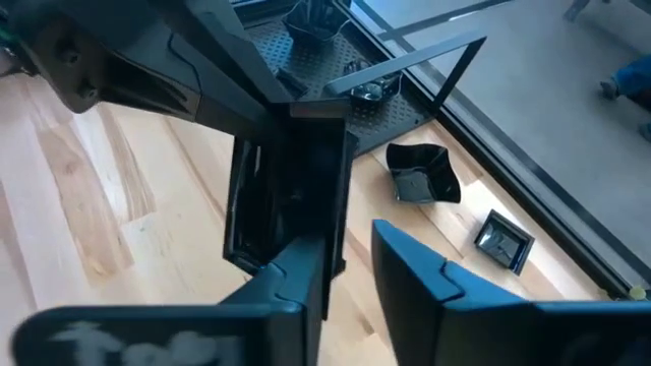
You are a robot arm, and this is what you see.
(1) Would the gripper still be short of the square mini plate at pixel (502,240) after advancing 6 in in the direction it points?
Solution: Yes.
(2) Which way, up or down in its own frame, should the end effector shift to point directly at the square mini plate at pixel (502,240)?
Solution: Down.
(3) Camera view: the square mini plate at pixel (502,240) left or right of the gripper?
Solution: Right.
